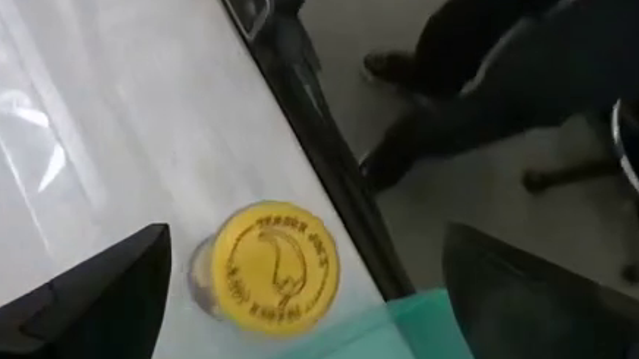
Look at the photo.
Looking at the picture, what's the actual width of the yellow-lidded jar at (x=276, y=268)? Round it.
My estimate is 5cm.

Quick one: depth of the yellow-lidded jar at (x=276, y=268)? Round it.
Approximately 17cm.

